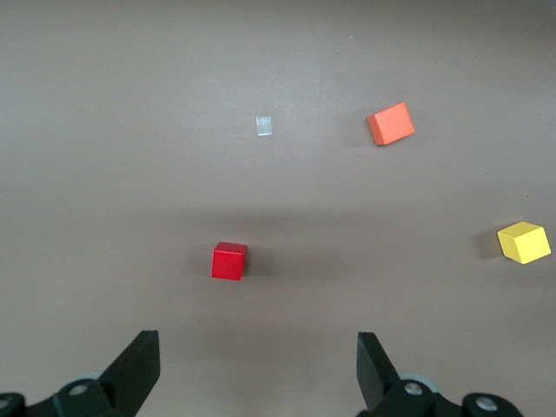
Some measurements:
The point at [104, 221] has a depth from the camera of 58 centimeters.
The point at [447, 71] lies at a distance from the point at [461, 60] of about 3 centimeters.
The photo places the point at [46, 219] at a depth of 58 centimeters.
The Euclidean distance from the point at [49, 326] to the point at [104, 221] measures 23 centimeters.
